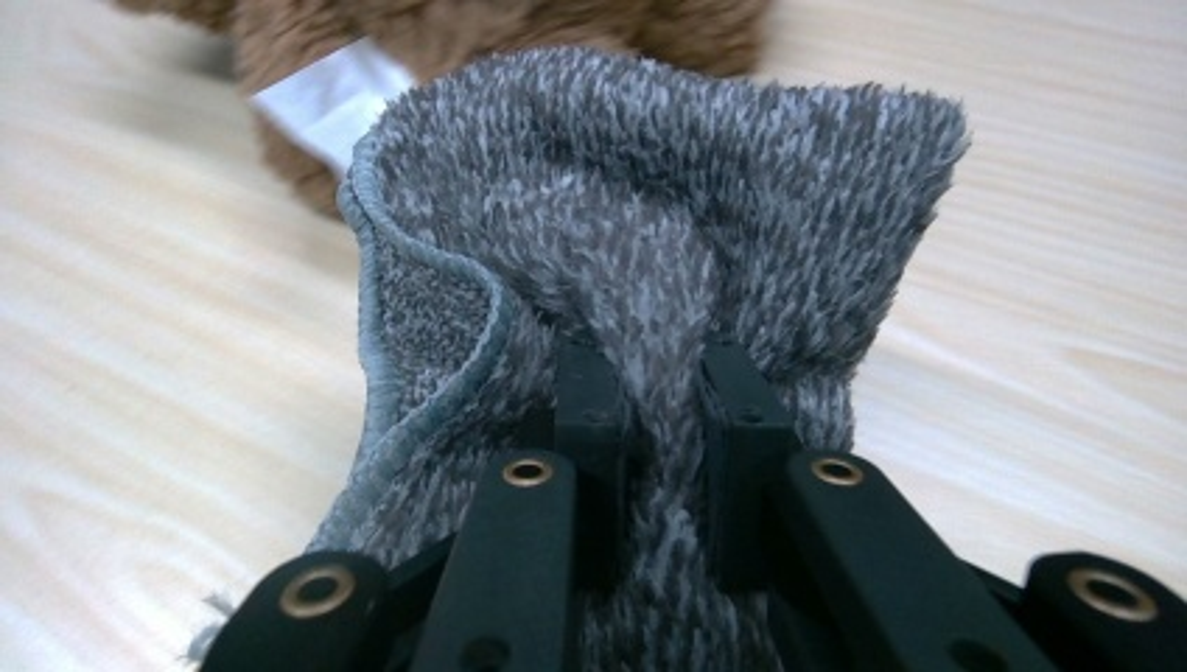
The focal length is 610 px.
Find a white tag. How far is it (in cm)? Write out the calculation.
Position in the image: (323, 105)
Endpoints: (294, 140), (371, 44)
Span in pixels = sqrt((371 - 294)^2 + (140 - 44)^2) = 123 px
Actual span ≈ 4.6 cm
Distance = focal length * actual span / span in pixels = 610 * 4.6 / 123 = 22.8 cm
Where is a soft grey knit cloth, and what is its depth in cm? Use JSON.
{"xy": [628, 200], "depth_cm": 12.1}
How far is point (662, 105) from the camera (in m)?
0.115
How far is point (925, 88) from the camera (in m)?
0.294
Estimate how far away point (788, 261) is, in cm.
10.7
